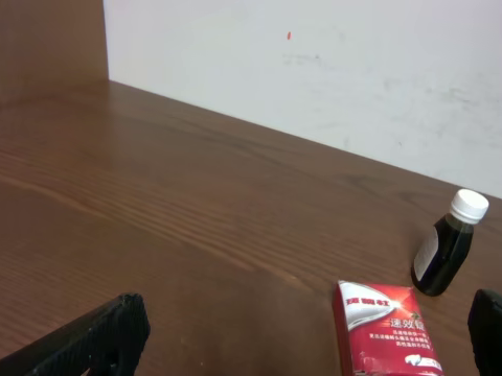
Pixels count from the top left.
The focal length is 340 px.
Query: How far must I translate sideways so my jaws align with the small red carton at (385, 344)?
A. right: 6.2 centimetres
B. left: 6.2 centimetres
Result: A
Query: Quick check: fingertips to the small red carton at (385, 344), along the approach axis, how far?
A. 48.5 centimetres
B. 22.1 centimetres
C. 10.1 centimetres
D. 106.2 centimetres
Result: C
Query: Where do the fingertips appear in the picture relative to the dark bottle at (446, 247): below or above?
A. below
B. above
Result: A
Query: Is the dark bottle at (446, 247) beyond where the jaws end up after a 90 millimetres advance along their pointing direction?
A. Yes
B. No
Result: A
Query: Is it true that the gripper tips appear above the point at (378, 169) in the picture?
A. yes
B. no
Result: B
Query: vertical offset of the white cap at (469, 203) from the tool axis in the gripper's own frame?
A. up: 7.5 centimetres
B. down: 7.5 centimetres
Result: B
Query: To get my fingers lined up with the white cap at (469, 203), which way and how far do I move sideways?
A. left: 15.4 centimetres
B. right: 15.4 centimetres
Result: B
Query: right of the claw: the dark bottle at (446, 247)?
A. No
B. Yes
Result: B
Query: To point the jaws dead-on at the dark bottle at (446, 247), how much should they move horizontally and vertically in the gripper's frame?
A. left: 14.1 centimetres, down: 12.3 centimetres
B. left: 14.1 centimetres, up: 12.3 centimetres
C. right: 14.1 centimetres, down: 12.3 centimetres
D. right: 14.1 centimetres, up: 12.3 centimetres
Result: C
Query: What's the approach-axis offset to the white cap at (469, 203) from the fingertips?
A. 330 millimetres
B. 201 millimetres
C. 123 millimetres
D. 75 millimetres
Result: B
